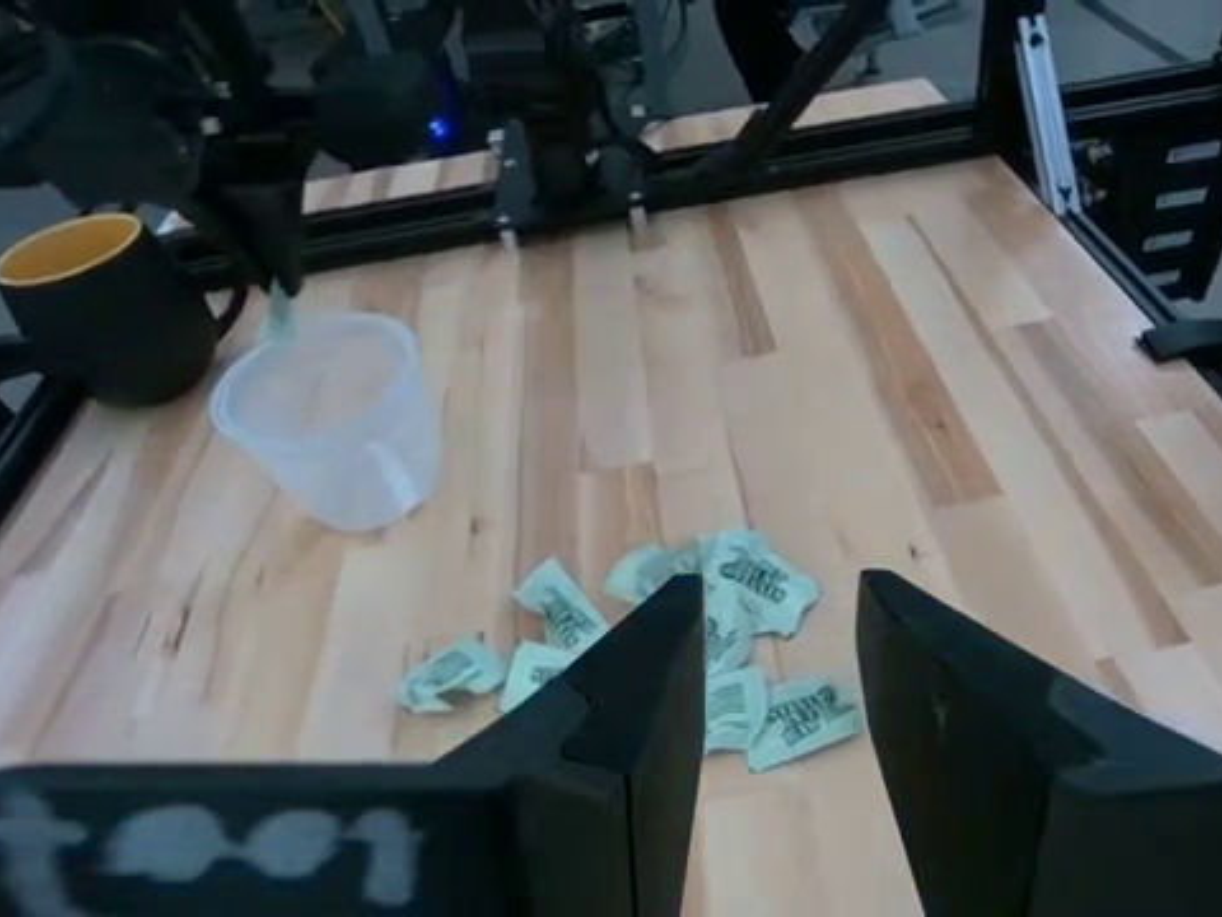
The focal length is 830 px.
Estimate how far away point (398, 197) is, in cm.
72.4
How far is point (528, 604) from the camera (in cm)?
40.6
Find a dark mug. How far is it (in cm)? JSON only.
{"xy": [123, 329], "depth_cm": 52.1}
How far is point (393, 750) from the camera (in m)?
0.360
